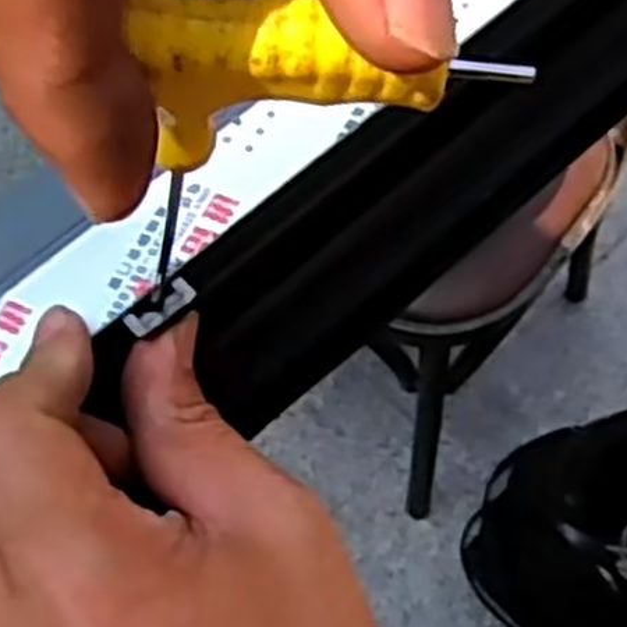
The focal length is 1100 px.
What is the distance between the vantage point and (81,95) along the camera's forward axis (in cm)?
13.8

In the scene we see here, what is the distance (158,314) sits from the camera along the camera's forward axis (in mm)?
280

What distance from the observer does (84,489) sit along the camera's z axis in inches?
8.86

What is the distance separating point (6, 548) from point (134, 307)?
0.251 feet

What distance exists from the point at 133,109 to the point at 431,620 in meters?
1.311

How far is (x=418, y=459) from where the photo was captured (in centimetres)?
146.2

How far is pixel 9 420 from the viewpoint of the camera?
22.6cm

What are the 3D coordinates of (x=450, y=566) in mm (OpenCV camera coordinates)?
(175, 324, 1400)

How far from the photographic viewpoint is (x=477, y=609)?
1369mm

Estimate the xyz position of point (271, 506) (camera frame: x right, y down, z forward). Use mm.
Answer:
(-10, 47, 269)

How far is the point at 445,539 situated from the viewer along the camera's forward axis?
4.644 feet

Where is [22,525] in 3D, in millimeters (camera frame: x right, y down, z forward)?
(-59, 43, 221)

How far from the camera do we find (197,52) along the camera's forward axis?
0.155 metres

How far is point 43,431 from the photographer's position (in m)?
0.226
